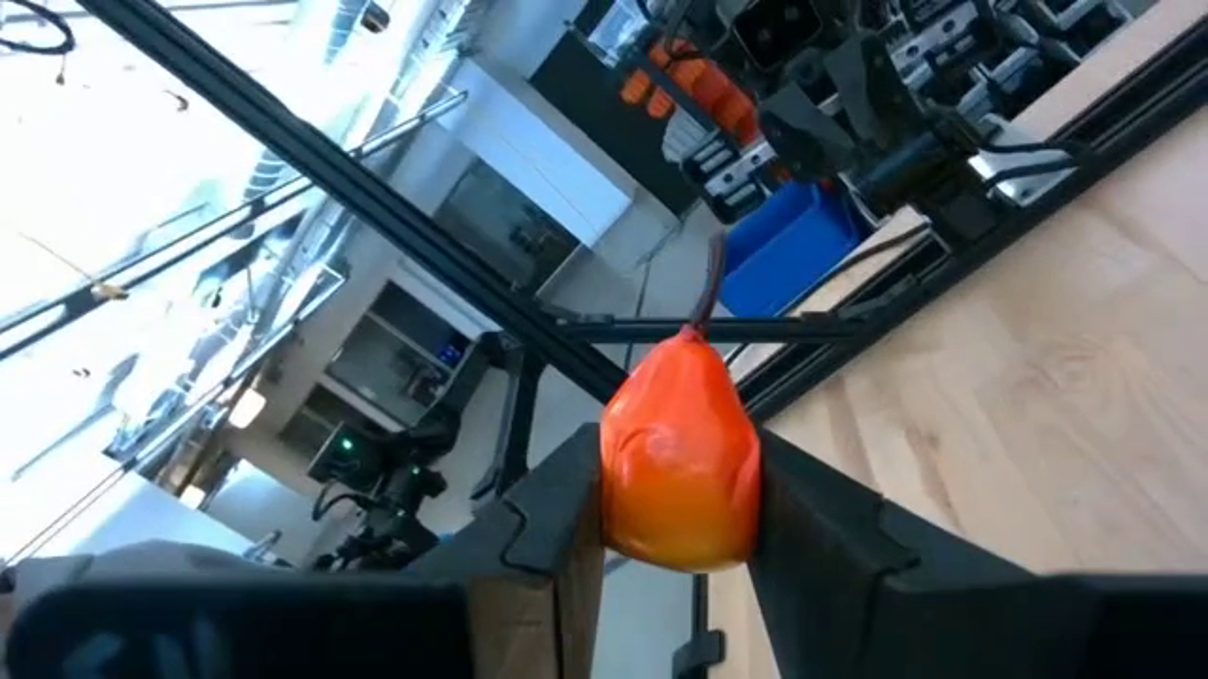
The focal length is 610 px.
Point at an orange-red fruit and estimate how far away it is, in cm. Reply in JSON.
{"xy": [684, 453], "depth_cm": 8.7}
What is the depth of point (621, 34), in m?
2.73
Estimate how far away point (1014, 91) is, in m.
1.96
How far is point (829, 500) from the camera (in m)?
0.07
